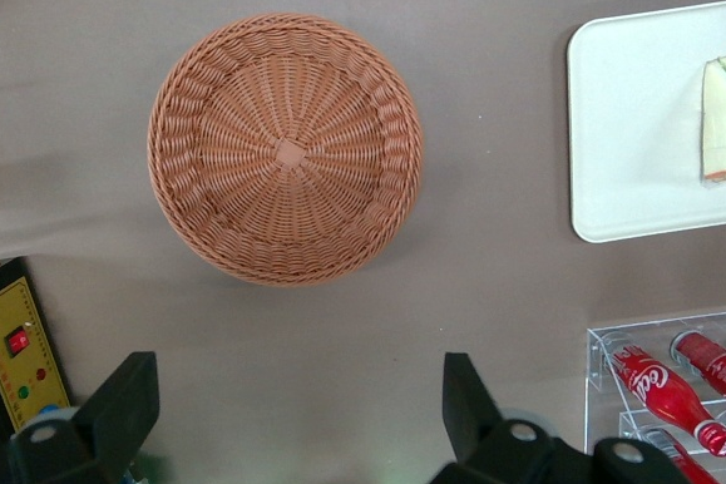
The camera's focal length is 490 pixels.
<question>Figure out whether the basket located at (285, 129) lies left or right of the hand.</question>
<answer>Left</answer>
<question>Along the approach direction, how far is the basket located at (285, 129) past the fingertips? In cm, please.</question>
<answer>40.8 cm</answer>
